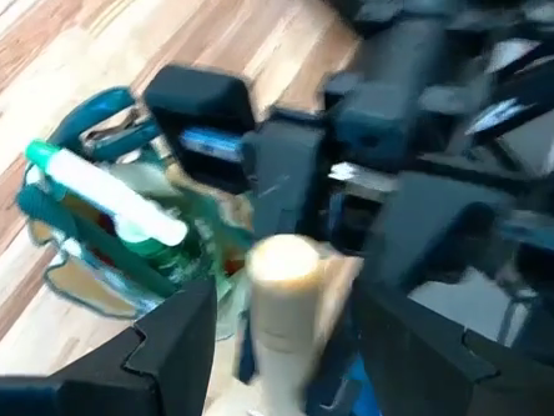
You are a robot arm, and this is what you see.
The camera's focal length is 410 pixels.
From fingertips to the wooden handle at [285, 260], what's the distance? Answer in a sentence.
Answer:
The straight-line distance between the gripper tips and the wooden handle is 1.0 inches.
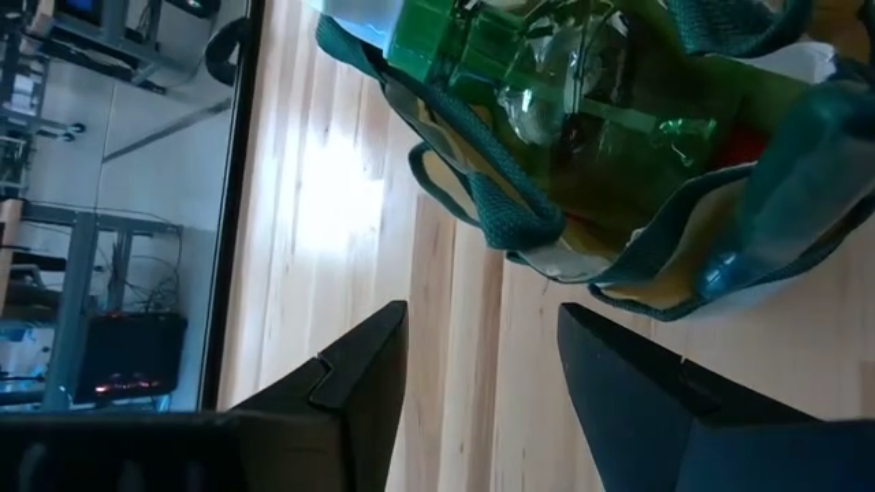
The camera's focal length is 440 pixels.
From fingertips to the bag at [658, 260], what's the distance? Answer in a sentence.
Answer:
The straight-line distance between the gripper tips and the bag is 2.4 inches.
